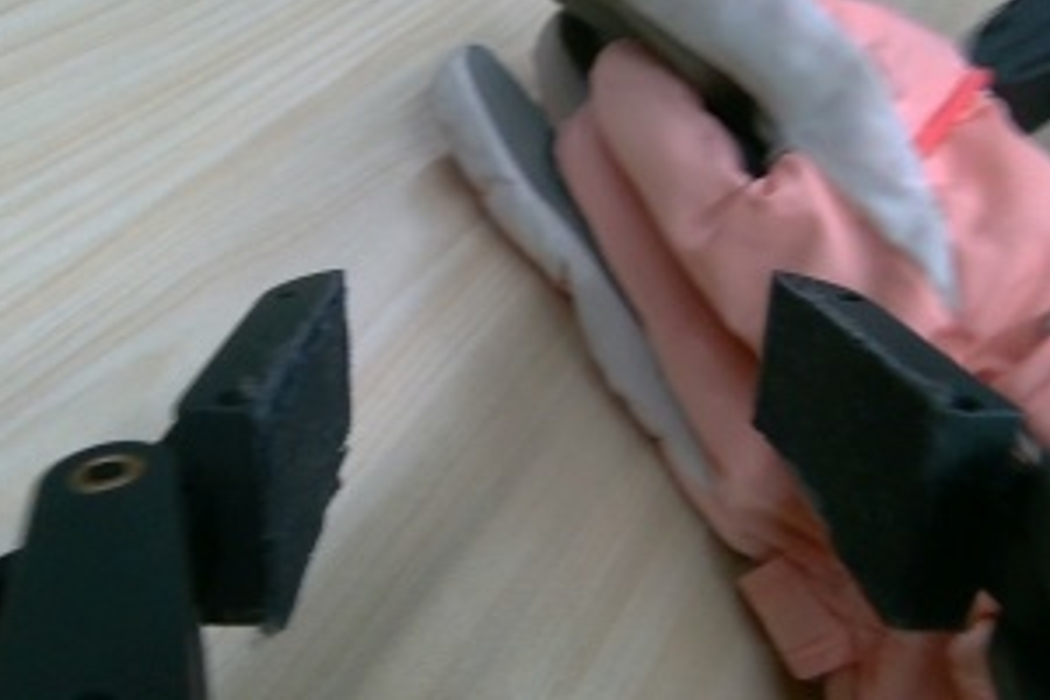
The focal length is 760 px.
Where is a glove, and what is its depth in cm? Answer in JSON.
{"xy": [908, 204], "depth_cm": 12.7}
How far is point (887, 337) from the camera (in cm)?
8.2
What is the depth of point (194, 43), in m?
0.216
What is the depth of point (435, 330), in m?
0.184
